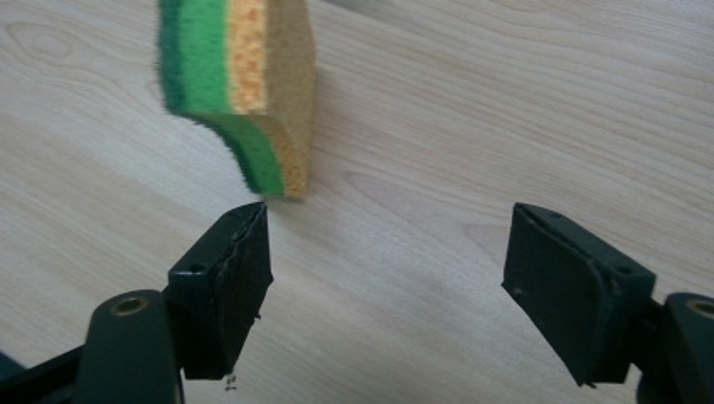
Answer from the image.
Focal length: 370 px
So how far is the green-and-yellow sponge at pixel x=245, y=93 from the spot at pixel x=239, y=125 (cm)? 1.2cm
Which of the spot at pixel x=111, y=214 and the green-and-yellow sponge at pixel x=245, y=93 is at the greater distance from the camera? the spot at pixel x=111, y=214
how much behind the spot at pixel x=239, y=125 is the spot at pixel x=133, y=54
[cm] 10.4cm
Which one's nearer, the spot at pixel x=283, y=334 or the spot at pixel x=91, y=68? the spot at pixel x=283, y=334
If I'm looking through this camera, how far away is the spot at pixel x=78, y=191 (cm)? 17.5cm
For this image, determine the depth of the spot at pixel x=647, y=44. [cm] 18.9cm
